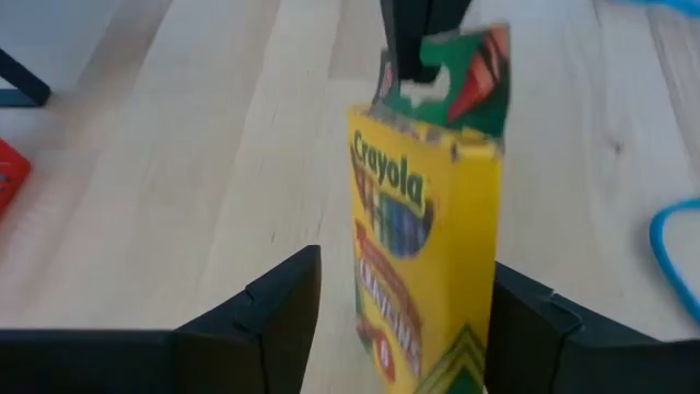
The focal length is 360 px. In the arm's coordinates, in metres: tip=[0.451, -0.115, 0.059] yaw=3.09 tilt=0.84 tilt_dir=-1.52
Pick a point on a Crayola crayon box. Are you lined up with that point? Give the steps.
Crayola crayon box: at (427, 220)
Spot straight below the gripper: (386, 262)
Gap right in the picture ≈ 0.010 m
Gap up in the picture ≈ -0.003 m
Picture right, in the arm's axes = (cos(yaw), sin(yaw)) = (cos(3.09), sin(3.09)) = (-0.999, 0.052)
Picture up, in the arm's axes = (-sin(yaw), cos(yaw)) = (-0.052, -0.999)
Move = gap right * picture right + gap up * picture up = 0.010 * (-0.999, 0.052) + (-0.003) * (-0.052, -0.999) = (-0.010, 0.004) m
Goal = tip + move = (0.451, -0.115) + (-0.010, 0.004) = (0.441, -0.111) m
Distance to move = sqrt((-0.010)^2 + 0.004^2) = 0.011 m
Lined up (within 0.02 m)? 0.011 < 0.02, so yes
